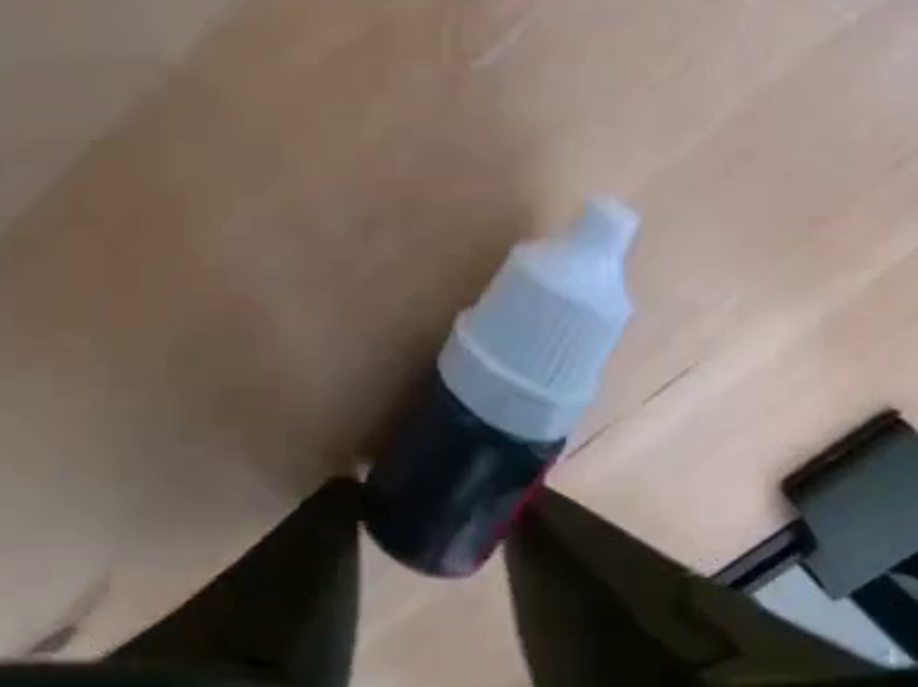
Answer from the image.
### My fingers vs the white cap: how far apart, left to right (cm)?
0.7 cm right

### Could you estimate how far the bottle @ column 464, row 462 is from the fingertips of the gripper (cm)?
2.5 cm

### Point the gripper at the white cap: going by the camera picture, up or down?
Up

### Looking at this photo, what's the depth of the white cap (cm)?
7.9 cm

